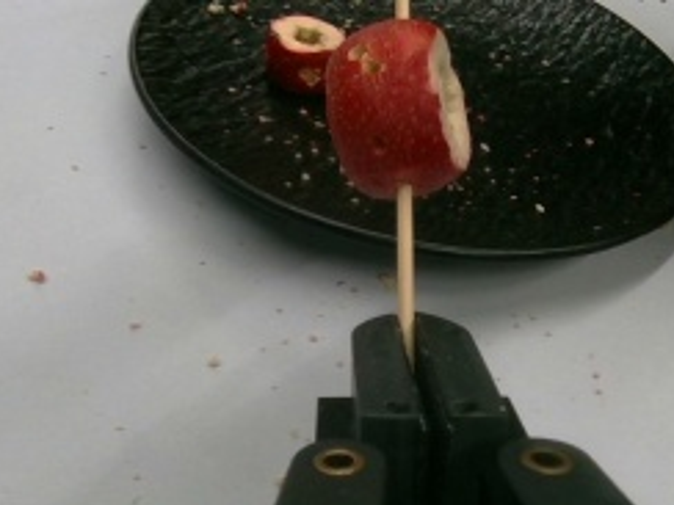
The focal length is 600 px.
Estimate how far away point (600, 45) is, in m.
0.253
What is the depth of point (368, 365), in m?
0.088
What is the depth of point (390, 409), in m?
0.079
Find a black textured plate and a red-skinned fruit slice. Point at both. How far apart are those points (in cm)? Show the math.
Black textured plate: at (589, 122), depth ≈ 22.5 cm
Red-skinned fruit slice: at (396, 120), depth ≈ 8.4 cm
Gap across the image ≈ 9.9 cm
Depth gap = 22.5 − 8.4 = 14.1 cm
Distance = √(gap across the image² + depth gap²) = √(9.9² + 14.1²) = 17.2 cm
